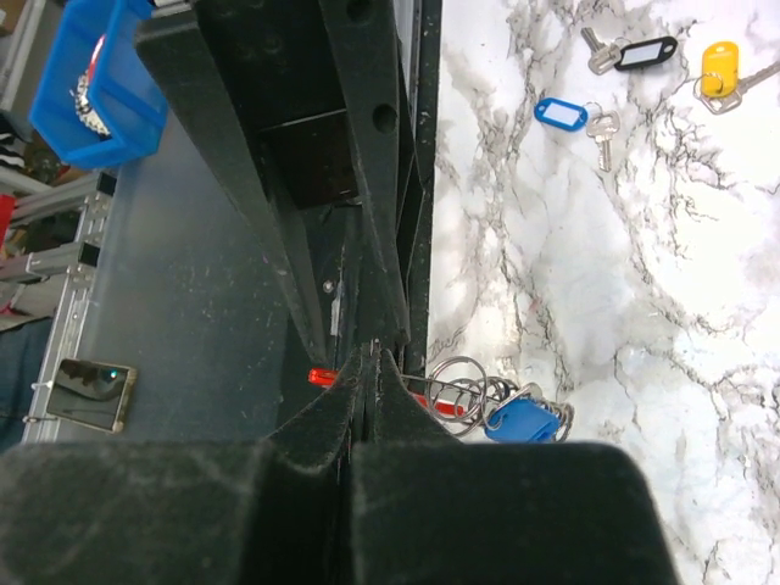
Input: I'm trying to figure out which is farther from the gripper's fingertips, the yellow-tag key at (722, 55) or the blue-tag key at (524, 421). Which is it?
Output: the yellow-tag key
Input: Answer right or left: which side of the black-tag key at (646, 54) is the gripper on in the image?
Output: left
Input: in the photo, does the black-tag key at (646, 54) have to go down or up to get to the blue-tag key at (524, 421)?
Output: down
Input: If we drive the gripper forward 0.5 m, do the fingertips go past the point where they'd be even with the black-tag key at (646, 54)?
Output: yes
